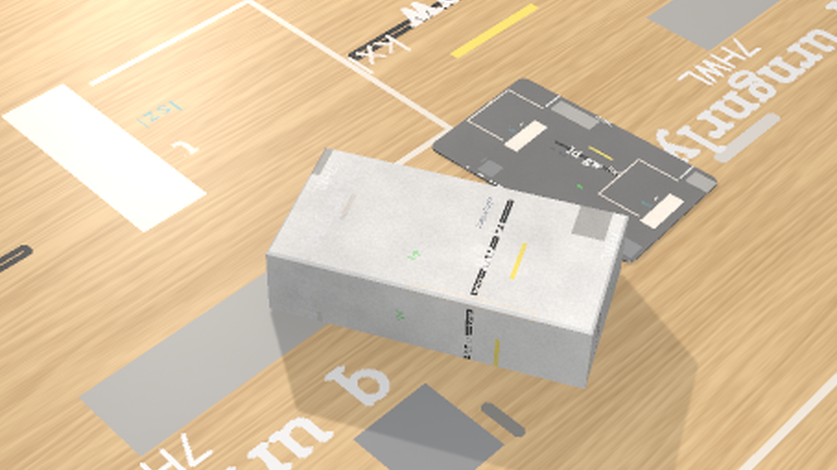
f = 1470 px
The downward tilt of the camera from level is 44°.
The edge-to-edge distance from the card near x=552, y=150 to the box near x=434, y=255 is 0.2 inches.
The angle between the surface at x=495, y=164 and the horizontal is 0°.
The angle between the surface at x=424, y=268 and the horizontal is 0°.
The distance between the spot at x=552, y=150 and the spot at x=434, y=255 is 3.6 inches.
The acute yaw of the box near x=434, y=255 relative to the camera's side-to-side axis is 18°.
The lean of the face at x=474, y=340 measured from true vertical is 0°.
